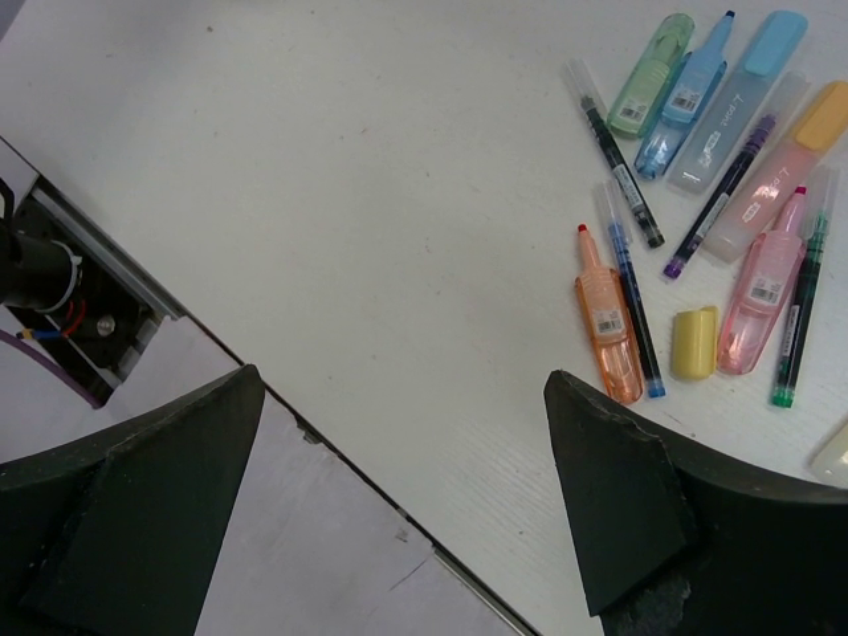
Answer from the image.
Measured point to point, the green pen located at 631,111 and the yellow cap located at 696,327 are 14.4cm apart.
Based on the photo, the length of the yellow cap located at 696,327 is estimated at 4.0cm.
